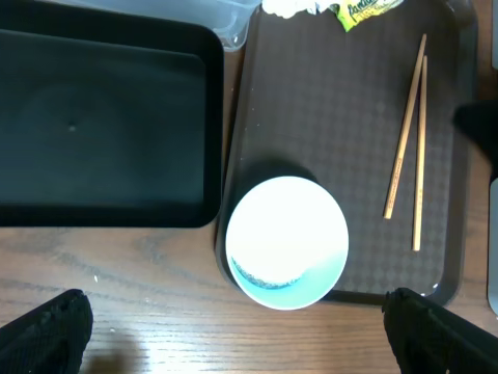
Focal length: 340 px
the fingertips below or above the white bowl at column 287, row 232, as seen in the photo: below
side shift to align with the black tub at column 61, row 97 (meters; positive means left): 0.160
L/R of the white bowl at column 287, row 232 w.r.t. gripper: right
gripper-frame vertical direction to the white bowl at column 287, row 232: down
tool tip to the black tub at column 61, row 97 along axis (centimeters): 24.2
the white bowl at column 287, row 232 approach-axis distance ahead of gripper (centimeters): 21.7
